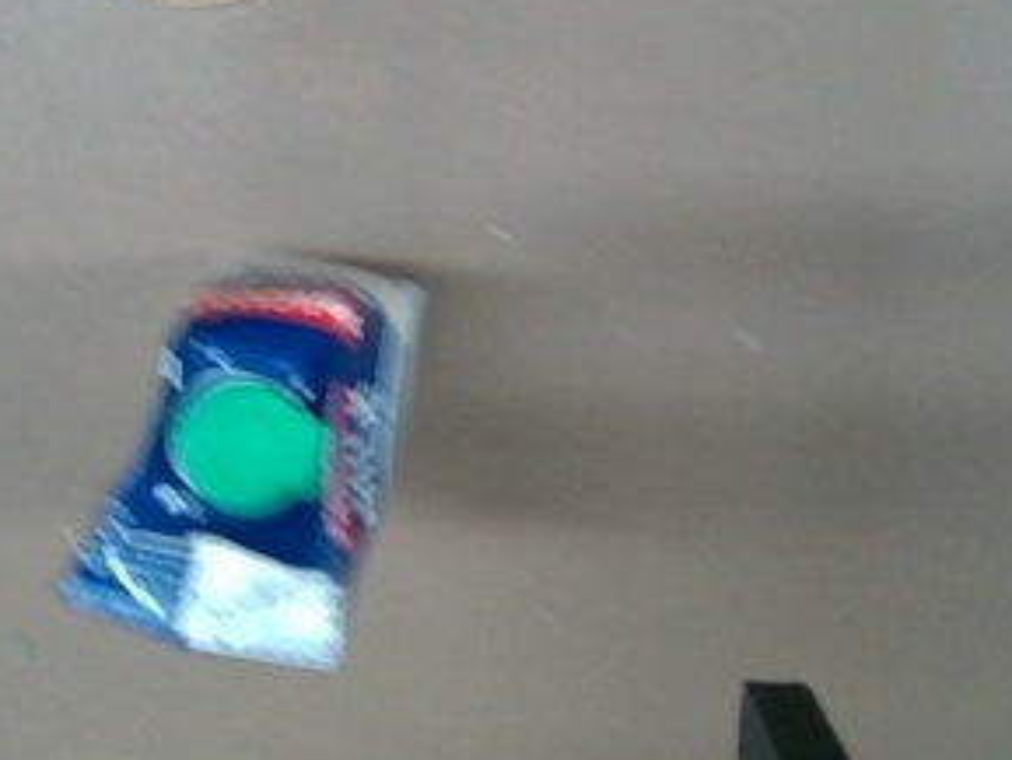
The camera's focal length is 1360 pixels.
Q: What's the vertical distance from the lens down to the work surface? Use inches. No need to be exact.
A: 20
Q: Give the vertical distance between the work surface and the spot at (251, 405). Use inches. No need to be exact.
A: 8
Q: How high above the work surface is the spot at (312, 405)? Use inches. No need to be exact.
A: 8
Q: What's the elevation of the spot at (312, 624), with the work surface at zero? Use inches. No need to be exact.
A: 8
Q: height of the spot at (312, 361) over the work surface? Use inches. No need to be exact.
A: 7
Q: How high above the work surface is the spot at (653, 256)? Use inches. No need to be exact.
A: 0
